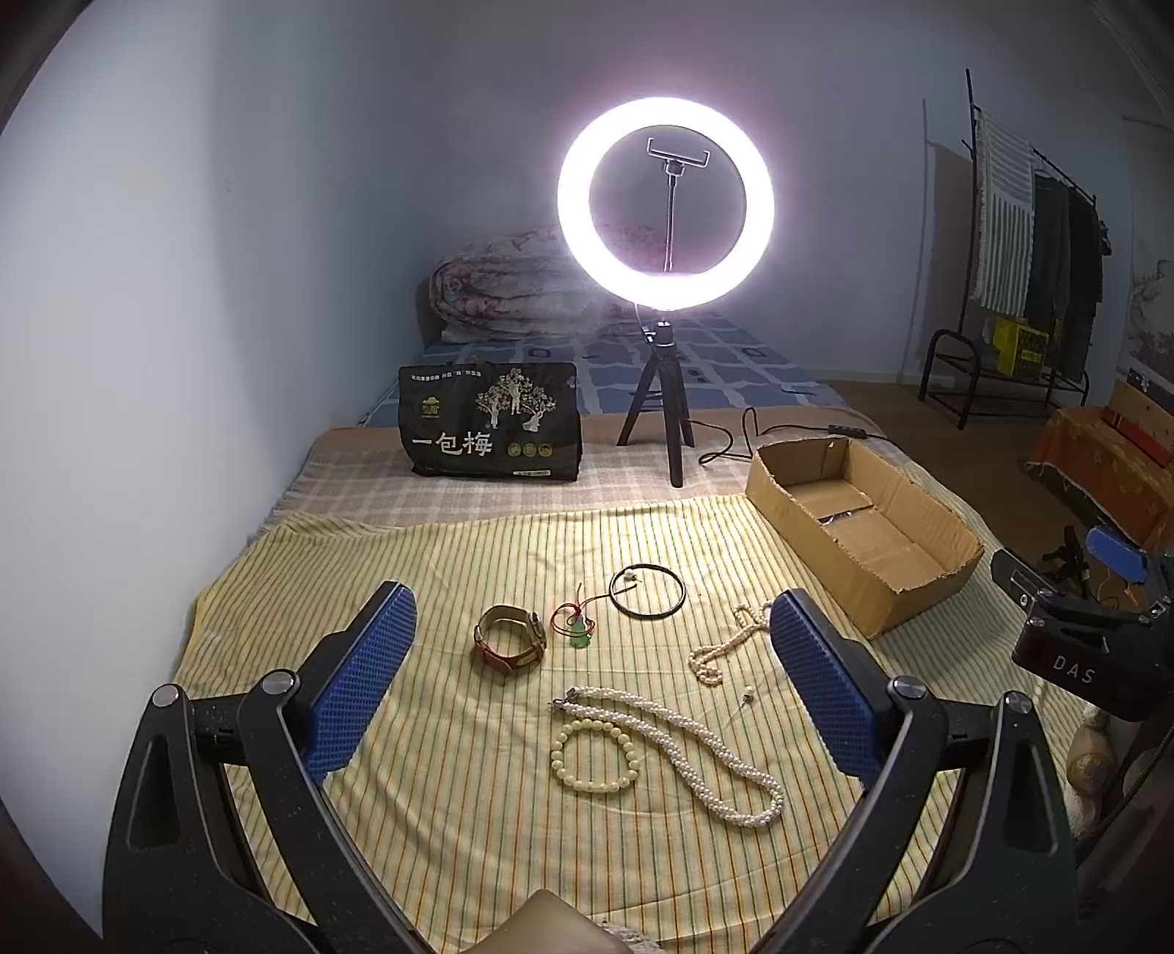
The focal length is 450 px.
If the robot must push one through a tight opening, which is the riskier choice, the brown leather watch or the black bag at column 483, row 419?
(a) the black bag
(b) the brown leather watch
a
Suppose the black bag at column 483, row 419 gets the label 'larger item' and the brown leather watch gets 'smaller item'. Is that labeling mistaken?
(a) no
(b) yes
a
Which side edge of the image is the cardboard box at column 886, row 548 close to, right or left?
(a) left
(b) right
b
